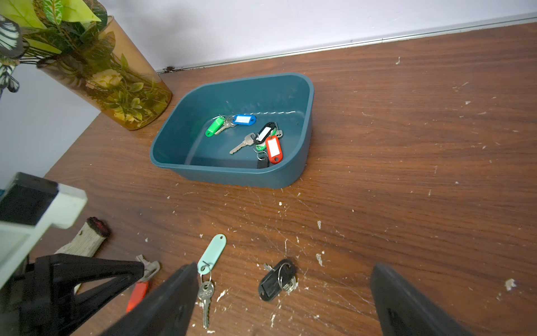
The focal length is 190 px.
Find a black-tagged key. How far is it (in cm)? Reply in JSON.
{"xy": [269, 289], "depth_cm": 21.1}
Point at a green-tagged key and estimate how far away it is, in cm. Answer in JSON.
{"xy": [219, 121], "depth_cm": 38.0}
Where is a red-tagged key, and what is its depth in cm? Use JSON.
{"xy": [273, 141], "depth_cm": 31.0}
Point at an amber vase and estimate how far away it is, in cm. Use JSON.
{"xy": [105, 70], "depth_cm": 38.1}
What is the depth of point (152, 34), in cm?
53.1
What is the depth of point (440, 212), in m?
0.204
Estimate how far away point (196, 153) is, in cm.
37.3
